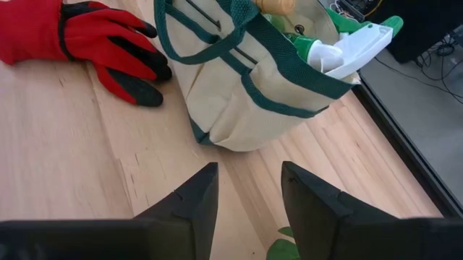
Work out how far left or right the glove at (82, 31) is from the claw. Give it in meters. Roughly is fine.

From here, 0.17 m to the left.

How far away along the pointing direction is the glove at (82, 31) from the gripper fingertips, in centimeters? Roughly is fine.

Something like 18 cm.

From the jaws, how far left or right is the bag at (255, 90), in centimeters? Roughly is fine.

1 cm to the right, approximately.

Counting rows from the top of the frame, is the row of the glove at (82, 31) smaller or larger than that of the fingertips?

The row number is smaller for the glove at (82, 31).

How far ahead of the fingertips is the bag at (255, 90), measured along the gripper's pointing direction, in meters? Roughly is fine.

0.10 m ahead.

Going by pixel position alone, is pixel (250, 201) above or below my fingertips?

Pixel (250, 201) appears below the fingertips in the image.

